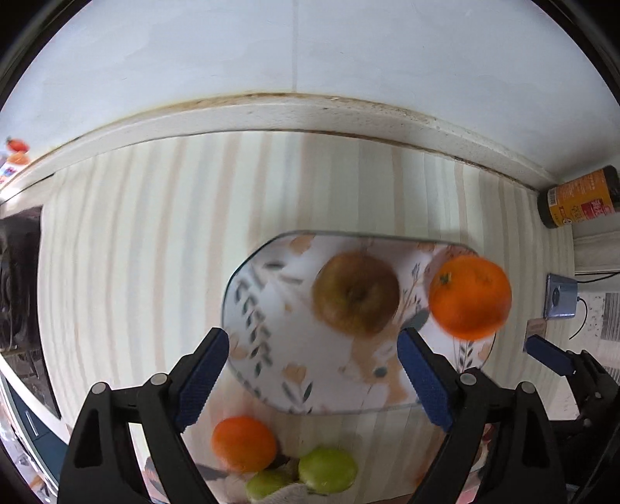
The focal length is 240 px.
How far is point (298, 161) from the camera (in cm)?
21.8
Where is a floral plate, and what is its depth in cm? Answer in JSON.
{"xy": [271, 372], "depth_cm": 19.1}
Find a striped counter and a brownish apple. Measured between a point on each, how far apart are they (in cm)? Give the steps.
Striped counter: at (155, 240), depth ≈ 20.4 cm
Brownish apple: at (355, 297), depth ≈ 15.0 cm
Gap in the image plane ≈ 19.3 cm
Depth gap = 20.4 − 15.0 = 5.4 cm
Distance = √(gap in the image plane² + depth gap²) = √(19.3² + 5.4²) = 20.0 cm
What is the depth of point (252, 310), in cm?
19.4
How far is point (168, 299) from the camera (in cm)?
20.2
